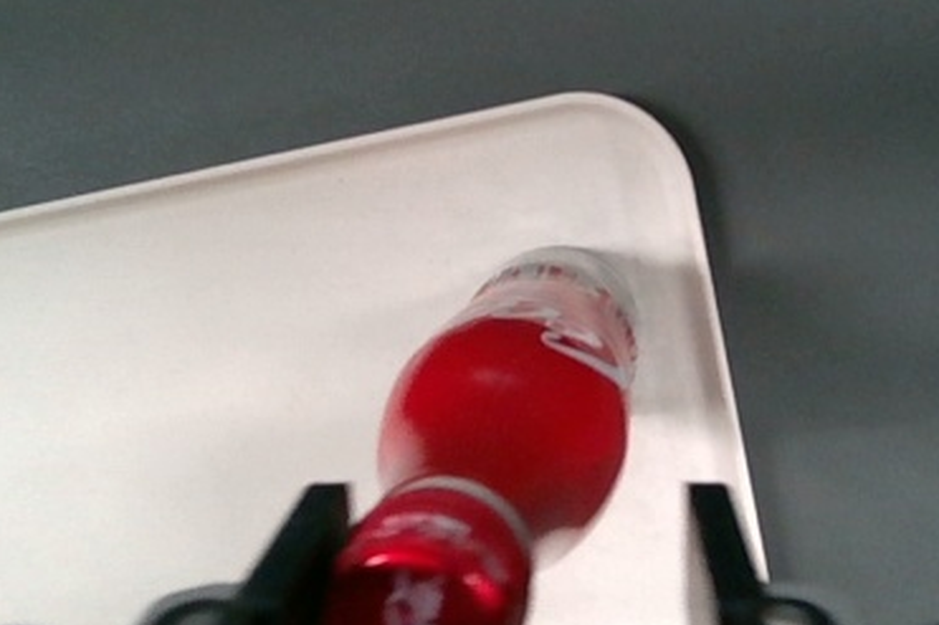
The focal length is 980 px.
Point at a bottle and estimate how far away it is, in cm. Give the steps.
Location: (507, 411)
Edges: (383, 420), (572, 538)
Apparent size = √((572 - 383)² + (538 - 420)²) = 223 px
True size ≈ 4.1 cm
Distance = focal length · true size / apparent size = 980 · 4.1 / 223 = 18.0 cm
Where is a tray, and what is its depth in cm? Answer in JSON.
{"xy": [51, 416], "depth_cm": 33.0}
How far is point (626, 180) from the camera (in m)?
0.303
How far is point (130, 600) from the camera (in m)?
0.333
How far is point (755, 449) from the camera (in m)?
0.308
